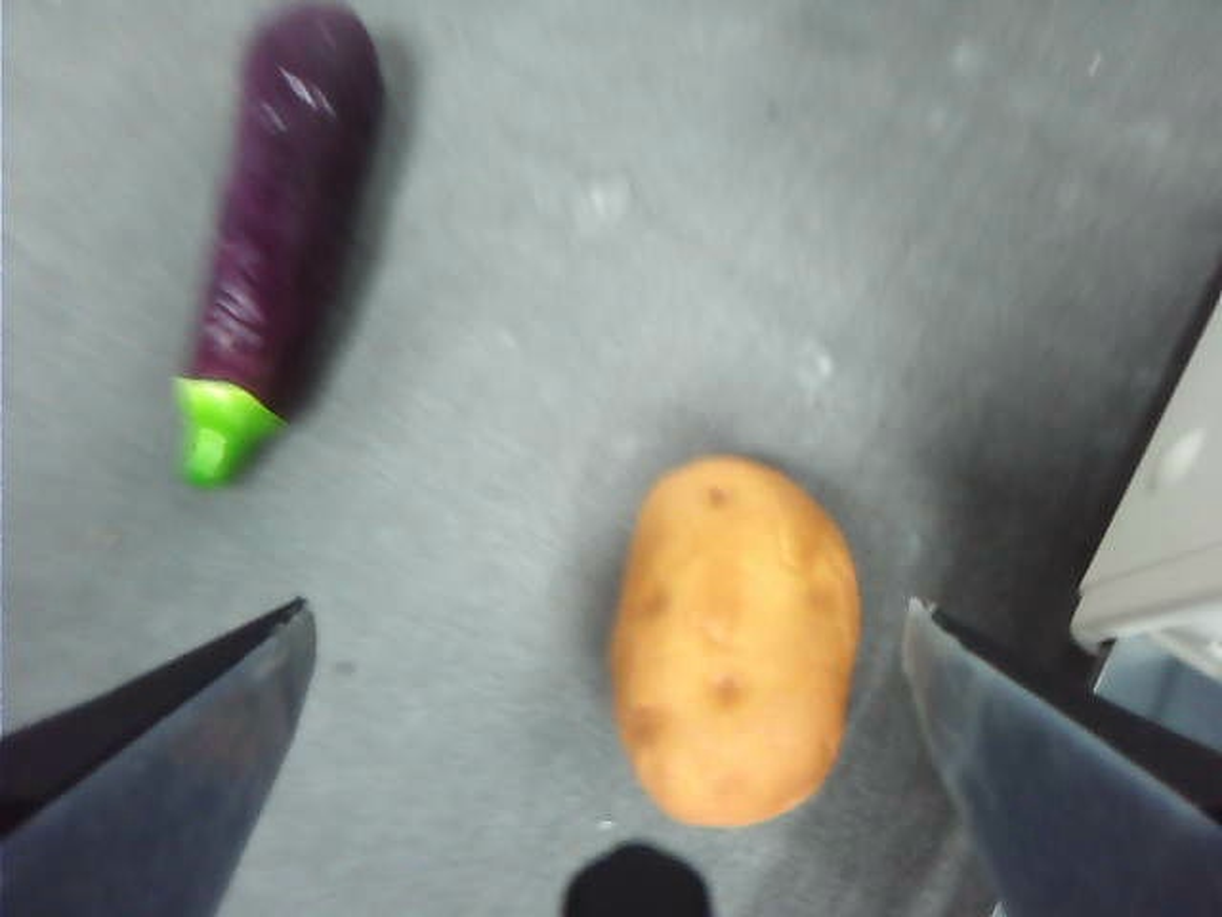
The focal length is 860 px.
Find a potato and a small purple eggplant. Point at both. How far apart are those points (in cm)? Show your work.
Potato: at (739, 606), depth: about 20.3 cm
Small purple eggplant: at (312, 81), depth: about 26.9 cm
Offset in the image plane: about 19.6 cm
Depth offset = 26.9 - 20.3 = 6.6 cm
Total distance = sqrt(offset in the image plane^2 + depth offset^2) = sqrt(19.6^2 + 6.6^2) = 20.7 cm
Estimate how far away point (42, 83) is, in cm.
31.5
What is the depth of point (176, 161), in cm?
30.3
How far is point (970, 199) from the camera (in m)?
0.297
